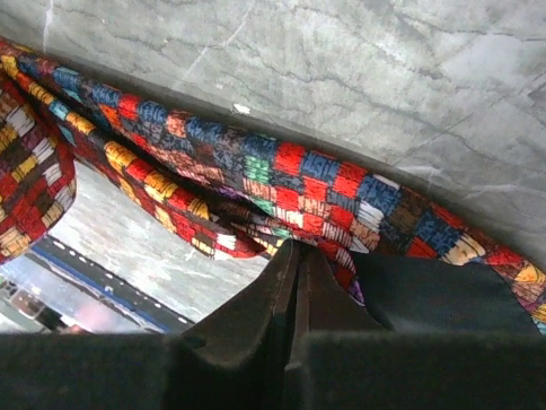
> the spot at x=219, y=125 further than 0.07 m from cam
Yes.
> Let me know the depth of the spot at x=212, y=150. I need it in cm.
11.9 cm.
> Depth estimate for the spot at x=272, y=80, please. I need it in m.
0.100 m.
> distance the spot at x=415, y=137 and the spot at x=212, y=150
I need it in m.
0.050 m.
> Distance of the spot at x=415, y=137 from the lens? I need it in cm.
9.1 cm.
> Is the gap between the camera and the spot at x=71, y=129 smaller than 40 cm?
Yes.
